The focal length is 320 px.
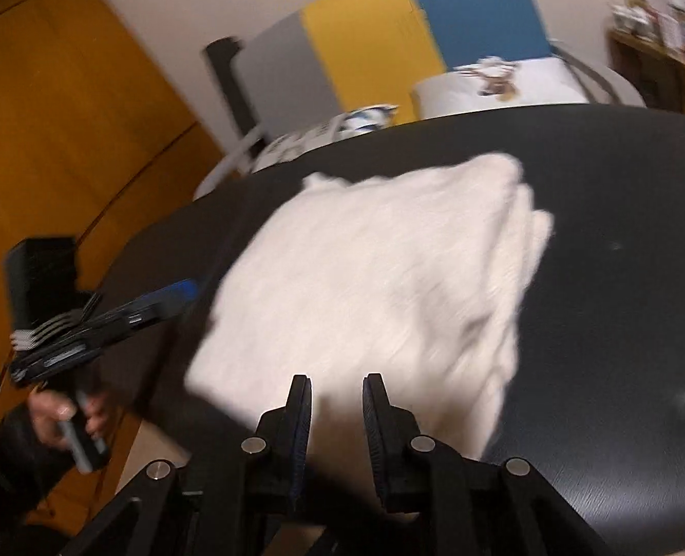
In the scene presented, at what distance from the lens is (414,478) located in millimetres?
67

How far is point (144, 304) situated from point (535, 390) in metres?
0.30

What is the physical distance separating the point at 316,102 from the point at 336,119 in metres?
0.19

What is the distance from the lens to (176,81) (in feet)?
4.38

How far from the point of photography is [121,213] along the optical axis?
44.97 inches

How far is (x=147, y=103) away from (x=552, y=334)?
5.971ft

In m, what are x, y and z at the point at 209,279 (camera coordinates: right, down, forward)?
(-0.198, -0.001, 0.443)

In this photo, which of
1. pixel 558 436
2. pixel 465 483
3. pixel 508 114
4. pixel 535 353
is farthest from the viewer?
pixel 508 114

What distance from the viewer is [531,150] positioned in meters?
0.32

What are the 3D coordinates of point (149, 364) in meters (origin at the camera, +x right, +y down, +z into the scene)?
(-0.274, 0.118, 0.374)

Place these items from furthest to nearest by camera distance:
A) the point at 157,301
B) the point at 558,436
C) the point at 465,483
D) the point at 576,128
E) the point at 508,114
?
the point at 508,114
the point at 576,128
the point at 157,301
the point at 558,436
the point at 465,483

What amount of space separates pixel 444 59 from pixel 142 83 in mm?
1458

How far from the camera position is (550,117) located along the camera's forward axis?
0.35 meters

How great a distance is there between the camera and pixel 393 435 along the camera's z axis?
0.271 feet

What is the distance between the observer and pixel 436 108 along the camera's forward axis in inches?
29.65

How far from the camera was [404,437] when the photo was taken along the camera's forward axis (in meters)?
0.08

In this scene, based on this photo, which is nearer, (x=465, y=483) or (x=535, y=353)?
(x=465, y=483)

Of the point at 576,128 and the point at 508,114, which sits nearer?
the point at 576,128

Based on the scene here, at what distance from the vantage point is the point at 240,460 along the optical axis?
0.219ft

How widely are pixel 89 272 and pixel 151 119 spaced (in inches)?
33.00

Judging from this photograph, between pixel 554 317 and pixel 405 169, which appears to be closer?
pixel 554 317

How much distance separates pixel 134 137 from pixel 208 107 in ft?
1.49

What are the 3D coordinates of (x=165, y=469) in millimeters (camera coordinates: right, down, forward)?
(-46, 48, 61)
